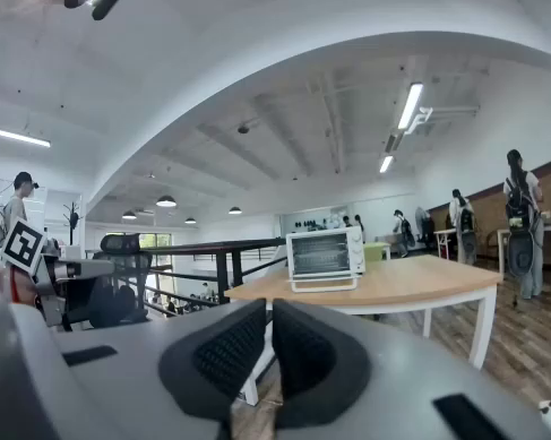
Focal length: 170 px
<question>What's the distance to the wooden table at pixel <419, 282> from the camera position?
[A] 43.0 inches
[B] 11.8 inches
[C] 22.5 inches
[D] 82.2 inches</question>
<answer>[C]</answer>
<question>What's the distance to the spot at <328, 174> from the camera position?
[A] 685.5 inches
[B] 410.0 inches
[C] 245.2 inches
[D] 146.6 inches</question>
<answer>[C]</answer>
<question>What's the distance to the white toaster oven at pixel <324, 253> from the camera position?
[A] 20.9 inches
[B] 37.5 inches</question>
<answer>[B]</answer>
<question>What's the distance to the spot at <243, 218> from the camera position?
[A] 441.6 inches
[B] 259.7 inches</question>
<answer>[B]</answer>
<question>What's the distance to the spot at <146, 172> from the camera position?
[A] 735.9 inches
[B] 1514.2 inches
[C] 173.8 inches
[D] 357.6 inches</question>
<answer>[C]</answer>
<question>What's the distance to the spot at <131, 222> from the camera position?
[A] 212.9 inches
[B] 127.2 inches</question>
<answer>[A]</answer>
